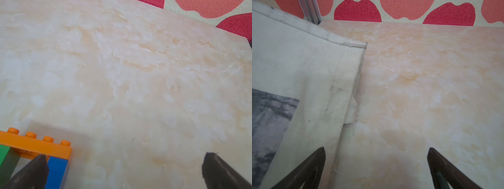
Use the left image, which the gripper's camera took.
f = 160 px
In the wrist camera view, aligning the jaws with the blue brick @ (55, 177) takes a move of 6cm left and 4cm down.
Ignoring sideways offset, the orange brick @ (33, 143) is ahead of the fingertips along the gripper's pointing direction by 4cm.
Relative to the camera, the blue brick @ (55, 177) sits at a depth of 13cm.
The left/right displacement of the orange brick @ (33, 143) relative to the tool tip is 8cm left.
